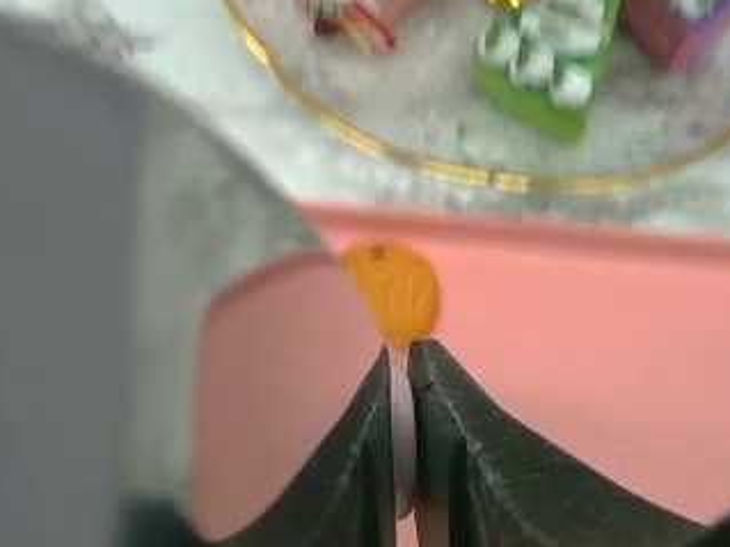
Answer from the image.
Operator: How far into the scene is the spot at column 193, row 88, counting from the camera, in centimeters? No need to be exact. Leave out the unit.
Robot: 36
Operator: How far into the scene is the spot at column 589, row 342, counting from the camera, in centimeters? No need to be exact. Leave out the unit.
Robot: 31
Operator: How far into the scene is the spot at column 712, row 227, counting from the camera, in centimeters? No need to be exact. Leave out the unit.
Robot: 34
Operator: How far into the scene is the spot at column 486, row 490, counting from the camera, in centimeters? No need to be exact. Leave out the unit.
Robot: 9
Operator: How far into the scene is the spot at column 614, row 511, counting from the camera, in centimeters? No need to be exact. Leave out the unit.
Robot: 8
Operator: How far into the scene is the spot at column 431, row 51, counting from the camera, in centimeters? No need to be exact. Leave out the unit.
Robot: 37
